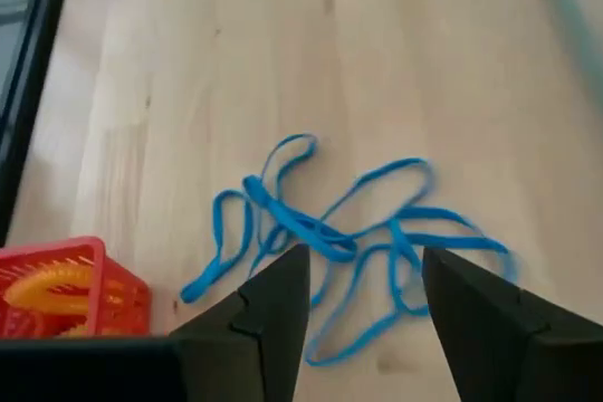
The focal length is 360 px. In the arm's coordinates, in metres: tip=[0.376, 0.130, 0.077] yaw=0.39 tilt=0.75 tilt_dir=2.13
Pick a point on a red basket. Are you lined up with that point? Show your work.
Red basket: pixel (118, 294)
Going straight down, the gripper lands at: (382, 295)
Error right in the image ~ -0.125 m
Error up in the image ~ -0.003 m
Image right, in the arm's axes = (cos(yaw), sin(yaw)) = (cos(0.39), sin(0.39)) = (0.925, 0.380)
Image up, in the arm's axes = (-sin(yaw), cos(yaw)) = (-0.380, 0.925)
Move = error right * image right + error up * image up = -0.125 * (0.925, 0.380) + (-0.003) * (-0.380, 0.925) = (-0.114, -0.050) m
Target = tip + move = (0.376, 0.130) + (-0.114, -0.050) = (0.262, 0.080) m
Length of the move = sqrt((-0.114)**2 + (-0.050)**2) = 0.124 m
Lined up (within 0.02 m)? 0.124 >= 0.02, so no
